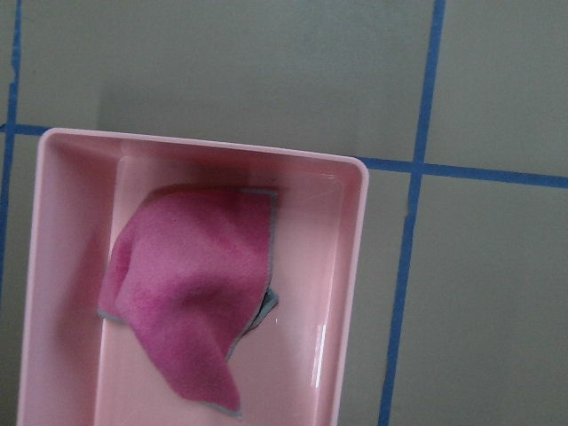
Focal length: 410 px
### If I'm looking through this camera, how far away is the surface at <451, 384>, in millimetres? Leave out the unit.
387

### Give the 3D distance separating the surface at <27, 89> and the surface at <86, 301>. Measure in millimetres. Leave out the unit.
221

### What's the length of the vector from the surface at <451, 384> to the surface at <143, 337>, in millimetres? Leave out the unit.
284

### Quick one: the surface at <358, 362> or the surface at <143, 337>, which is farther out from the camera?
surface at <358, 362>

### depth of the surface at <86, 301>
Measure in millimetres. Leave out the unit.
379

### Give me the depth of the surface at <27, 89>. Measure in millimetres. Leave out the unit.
411

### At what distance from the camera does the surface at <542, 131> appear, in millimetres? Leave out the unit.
371

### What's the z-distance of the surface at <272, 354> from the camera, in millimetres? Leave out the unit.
398

